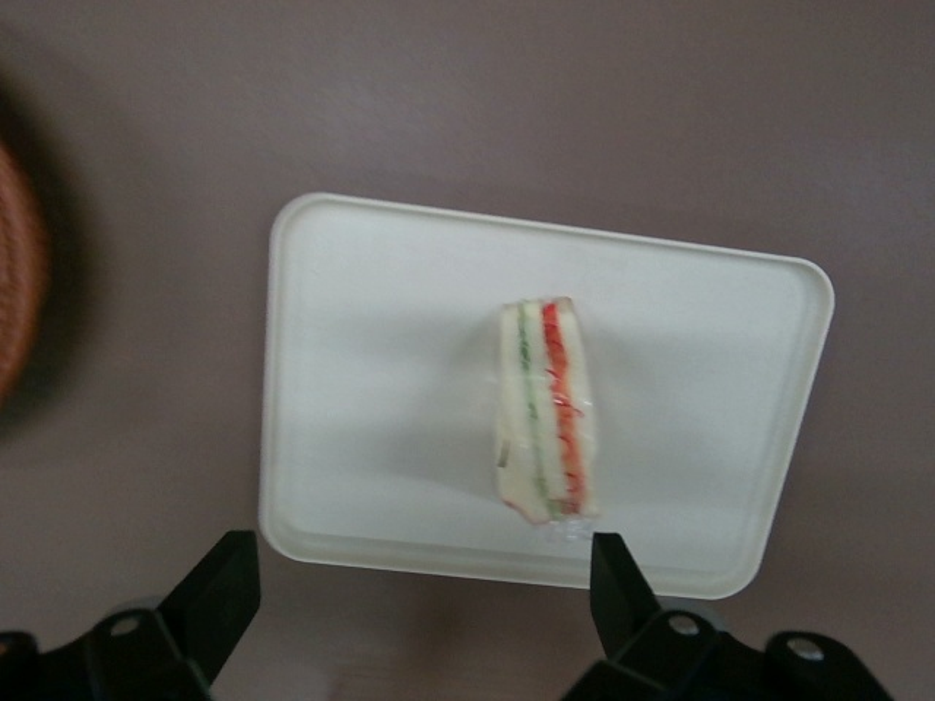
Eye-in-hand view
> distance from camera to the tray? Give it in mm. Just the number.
399
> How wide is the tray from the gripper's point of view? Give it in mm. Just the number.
270
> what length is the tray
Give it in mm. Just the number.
388
